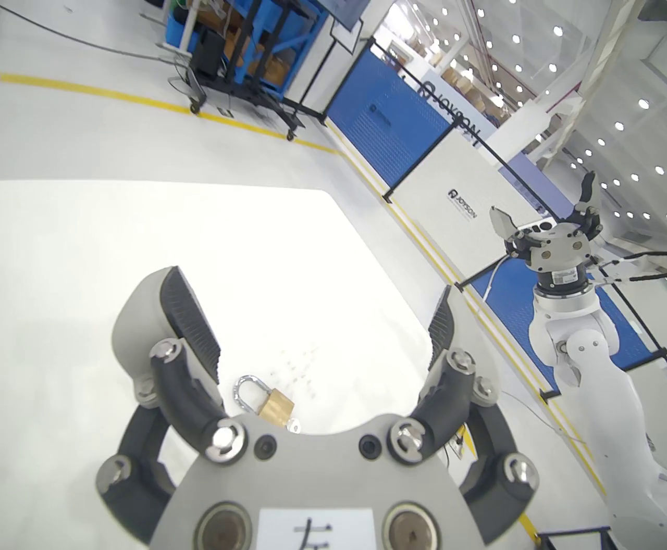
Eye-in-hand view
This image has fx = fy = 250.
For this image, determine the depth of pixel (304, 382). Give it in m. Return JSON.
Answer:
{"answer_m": 0.340}
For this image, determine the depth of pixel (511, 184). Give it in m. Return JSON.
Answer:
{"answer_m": 2.318}
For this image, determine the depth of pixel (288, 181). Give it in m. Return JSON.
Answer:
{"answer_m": 2.071}
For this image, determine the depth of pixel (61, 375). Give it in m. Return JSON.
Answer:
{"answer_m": 0.201}
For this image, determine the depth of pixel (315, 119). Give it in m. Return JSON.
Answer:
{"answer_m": 3.375}
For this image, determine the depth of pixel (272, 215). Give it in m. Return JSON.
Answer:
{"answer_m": 0.498}
